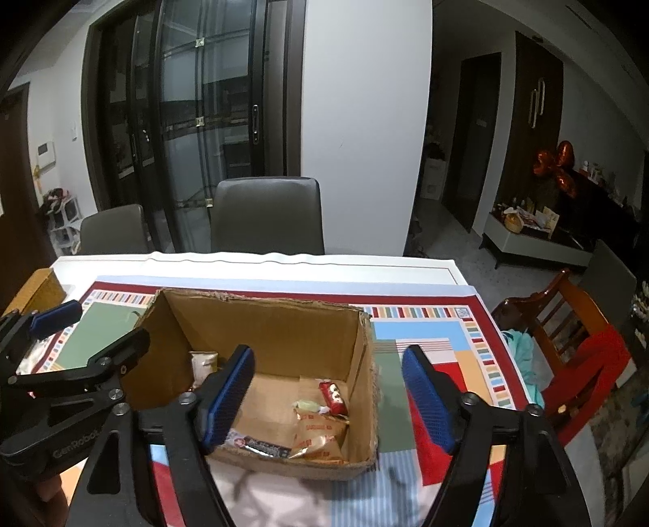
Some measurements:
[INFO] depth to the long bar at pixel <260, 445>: 23.2 centimeters
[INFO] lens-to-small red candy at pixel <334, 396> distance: 27.8 centimeters
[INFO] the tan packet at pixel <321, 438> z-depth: 22.5 centimeters
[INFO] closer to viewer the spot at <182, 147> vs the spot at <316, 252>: the spot at <316, 252>
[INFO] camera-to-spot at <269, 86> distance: 96.6 centimeters
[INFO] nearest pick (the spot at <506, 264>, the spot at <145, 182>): the spot at <145, 182>
